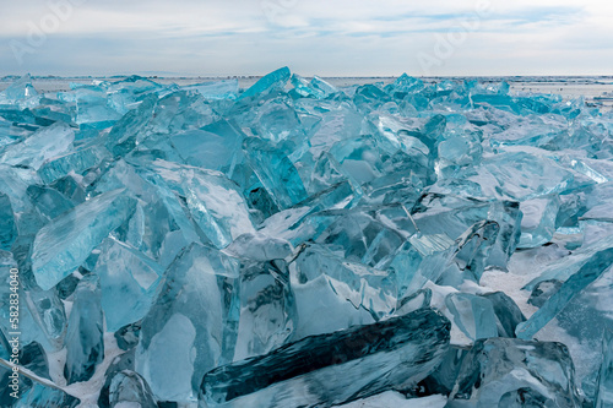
[INFO] pixel (x=64, y=253) z-depth (metres): 2.23
[INFO] the clear ice slab near (x=77, y=235) vs the transparent ice shard near (x=190, y=322) depth delta (metres): 0.35
[INFO] measured depth of pixel (x=258, y=167) (metres): 3.15
[INFO] pixel (x=77, y=347) depth estimate (metres): 2.10
[INFO] true distance the transparent ice shard near (x=190, y=322) to pixel (x=81, y=336) (metres): 0.47
